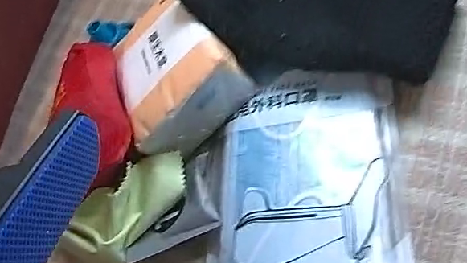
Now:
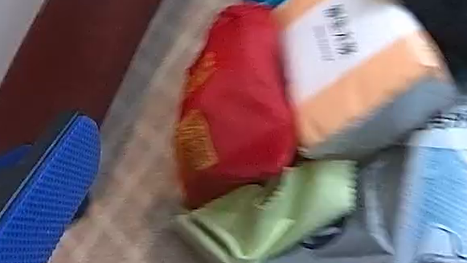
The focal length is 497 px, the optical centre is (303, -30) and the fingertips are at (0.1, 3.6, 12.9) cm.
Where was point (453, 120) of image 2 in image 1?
[255, 106]
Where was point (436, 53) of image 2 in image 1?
[226, 52]
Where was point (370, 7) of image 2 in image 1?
[177, 27]
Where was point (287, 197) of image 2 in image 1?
[134, 191]
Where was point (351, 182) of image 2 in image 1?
[180, 168]
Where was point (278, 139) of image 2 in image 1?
[118, 139]
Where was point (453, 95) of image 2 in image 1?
[252, 86]
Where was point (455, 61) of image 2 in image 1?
[253, 63]
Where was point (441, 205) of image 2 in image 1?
[252, 172]
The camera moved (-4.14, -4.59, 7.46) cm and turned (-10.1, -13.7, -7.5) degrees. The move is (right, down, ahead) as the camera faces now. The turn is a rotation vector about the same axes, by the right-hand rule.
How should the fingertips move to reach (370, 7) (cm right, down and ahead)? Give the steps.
Match in image 1: (177, 27)
Lens distortion: small
Corrected for the turn = (177, 27) rotated by (10.1, 13.7, 7.5) degrees = (298, -70)
Shift in y = -70 - 7 = -77 px
Pixels from centre = -70 - (-30) = -40 px
Depth = (focal length * move down - pixels from centre * move ahead) / shift = (497 * (-4.59) - (-40) * 7.46) / (-77) = (-2281.23 - (-298.4)) / (-77) = -1982.83 / (-77) = 25.8 cm
Right of the camera = (x - centre x) * depth / focal length = (370 - 303) * 25.8 / 497 = 3.5 cm
Down from the camera = (y - centre y) * depth / focal length = (7 - (-30)) * 25.8 / 497 = 1.9 cm
From the fingertips = (right, down, depth) - fingertips = (3.5, 1.9, 25.8) - (0.1, 3.6, 12.9) = (3.4, -1.7, 12.9) cm
Would the fingertips close on that exact spot? no
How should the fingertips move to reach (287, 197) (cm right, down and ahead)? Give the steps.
Match in image 1: (134, 191)
Lens distortion: noticeable, but triangulation still works here
Corrected for the turn = (134, 191) rotated by (10.1, 13.7, 7.5) degrees = (246, 70)
Shift in y = 70 - 197 = -127 px
Pixels from centre = 70 - (-30) = 100 px
Depth = (focal length * move down - pixels from centre * move ahead) / shift = (497 * (-4.59) - 100 * 7.46) / (-127) = (-2281.23 - 746) / (-127) = -3027.23 / (-127) = 23.8 cm
Right of the camera: about -0.9 cm
Down from the camera: about 11.8 cm
From the fingertips = (right, down, depth) - fingertips = (-0.9, 11.8, 23.8) - (0.1, 3.6, 12.9) = (-1.0, 8.2, 10.9) cm
Would the fingertips close on that exact spot? no
